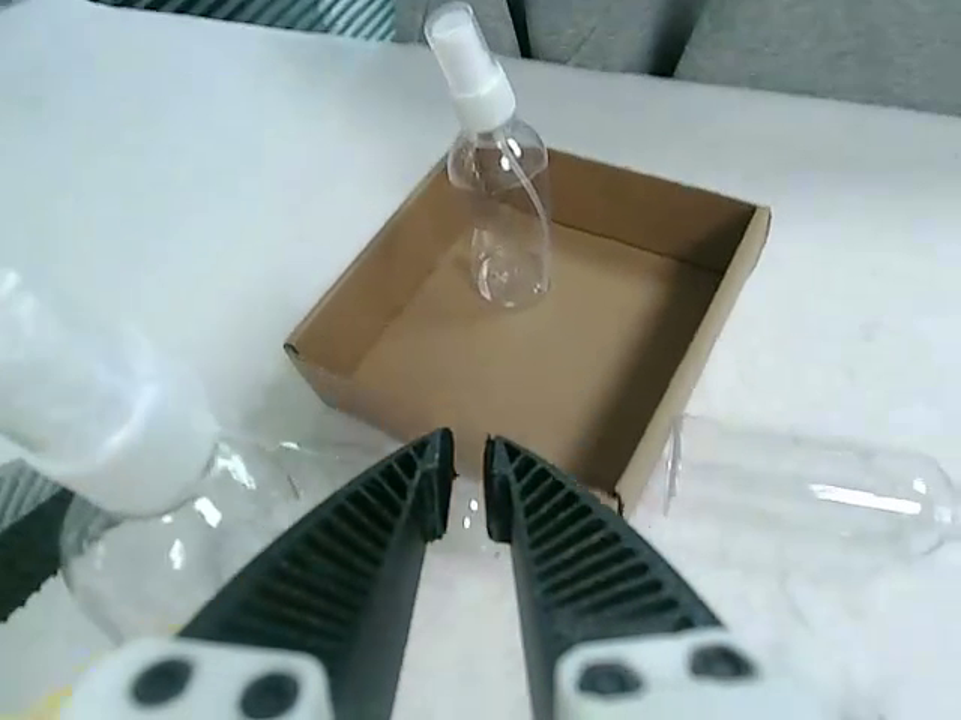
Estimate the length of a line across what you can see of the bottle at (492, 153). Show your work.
Physical size ~ 4.2 cm
Opposite edges: (447, 161), (544, 145)
Size in pixels = sqrt((544 - 447)**2 + (161 - 145)**2) = 98 px
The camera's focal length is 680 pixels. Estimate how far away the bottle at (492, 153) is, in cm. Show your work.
Distance = focal length * physical size / size in pixels = 680 * 4.2 / 98 = 29.1 cm
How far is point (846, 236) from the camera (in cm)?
35.9
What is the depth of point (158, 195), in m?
0.42
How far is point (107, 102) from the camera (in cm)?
49.4
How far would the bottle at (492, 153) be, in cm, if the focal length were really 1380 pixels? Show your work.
Distance = focal length * physical size / size in pixels = 1380 * 4.2 / 98 = 59.1 cm
